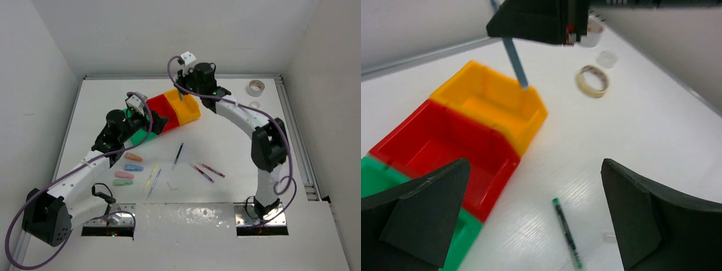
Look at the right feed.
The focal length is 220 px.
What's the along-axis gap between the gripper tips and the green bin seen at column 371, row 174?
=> 69 millimeters
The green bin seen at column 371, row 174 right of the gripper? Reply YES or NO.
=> NO
